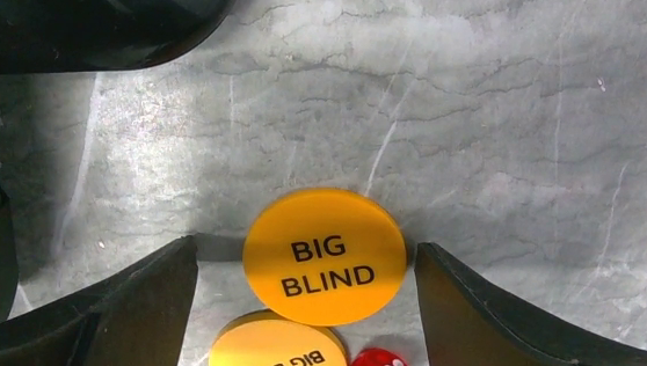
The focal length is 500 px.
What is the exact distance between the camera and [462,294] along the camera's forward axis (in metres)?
0.099

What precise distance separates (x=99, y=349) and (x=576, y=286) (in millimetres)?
138

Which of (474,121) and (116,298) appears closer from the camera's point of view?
(116,298)

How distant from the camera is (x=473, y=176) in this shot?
0.139 meters

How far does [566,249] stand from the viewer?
150 mm

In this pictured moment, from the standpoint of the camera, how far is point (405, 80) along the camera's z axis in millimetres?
127

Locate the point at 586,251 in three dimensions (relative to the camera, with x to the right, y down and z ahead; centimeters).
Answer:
(7.9, 2.1, 15.0)

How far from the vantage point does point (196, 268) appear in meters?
0.150

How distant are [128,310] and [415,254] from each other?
3.37 inches

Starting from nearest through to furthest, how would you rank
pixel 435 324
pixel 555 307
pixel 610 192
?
pixel 435 324, pixel 610 192, pixel 555 307

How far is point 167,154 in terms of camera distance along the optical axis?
0.138 metres

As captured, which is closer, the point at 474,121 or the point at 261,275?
the point at 474,121

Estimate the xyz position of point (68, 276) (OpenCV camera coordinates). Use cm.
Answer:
(-8.1, 3.0, 15.9)

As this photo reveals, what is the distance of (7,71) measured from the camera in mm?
94

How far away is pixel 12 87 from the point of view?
0.130 m

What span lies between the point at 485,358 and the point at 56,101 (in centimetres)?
12.0

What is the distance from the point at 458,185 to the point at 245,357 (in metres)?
0.091

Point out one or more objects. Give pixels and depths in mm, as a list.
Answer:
- yellow disc (324, 256): 149 mm
